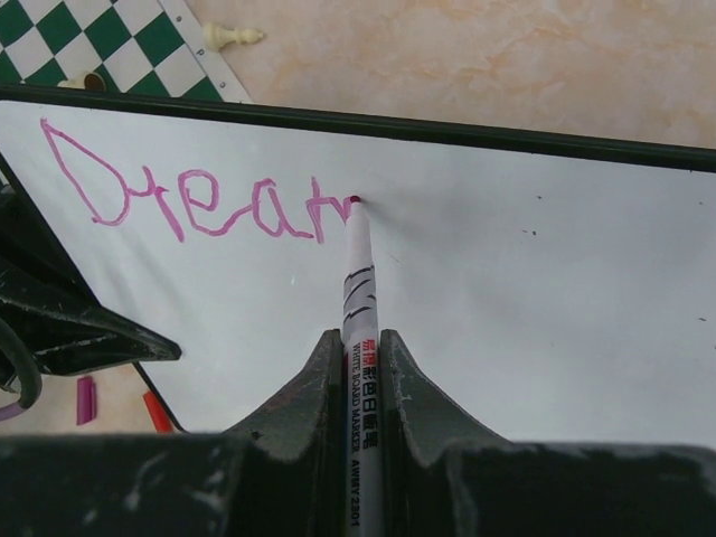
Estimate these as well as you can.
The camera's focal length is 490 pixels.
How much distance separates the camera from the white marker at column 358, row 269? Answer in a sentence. Measured from the camera, the white marker at column 358, row 269 is 14.7 cm away.
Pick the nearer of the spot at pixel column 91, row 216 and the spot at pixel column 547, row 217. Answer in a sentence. Of the spot at pixel column 91, row 216 and the spot at pixel column 547, row 217, the camera is closer to the spot at pixel column 547, row 217.
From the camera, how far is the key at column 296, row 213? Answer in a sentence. I can't tell, because I don't see any key.
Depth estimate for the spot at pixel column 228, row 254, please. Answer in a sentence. From the viewpoint of this photo, the spot at pixel column 228, row 254 is 21.4 cm away.
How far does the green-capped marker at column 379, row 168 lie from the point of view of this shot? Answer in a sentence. There isn't a green-capped marker in this view.
